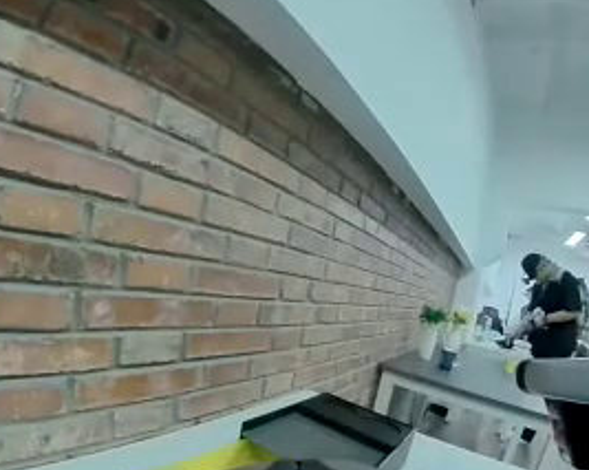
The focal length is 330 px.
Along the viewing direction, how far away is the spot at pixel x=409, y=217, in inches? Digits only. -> 56.3
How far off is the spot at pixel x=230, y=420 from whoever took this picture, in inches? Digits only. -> 23.1
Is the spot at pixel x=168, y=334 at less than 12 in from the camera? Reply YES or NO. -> NO.
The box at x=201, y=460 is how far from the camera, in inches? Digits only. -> 14.6
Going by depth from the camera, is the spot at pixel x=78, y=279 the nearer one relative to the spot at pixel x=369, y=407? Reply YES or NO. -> YES.
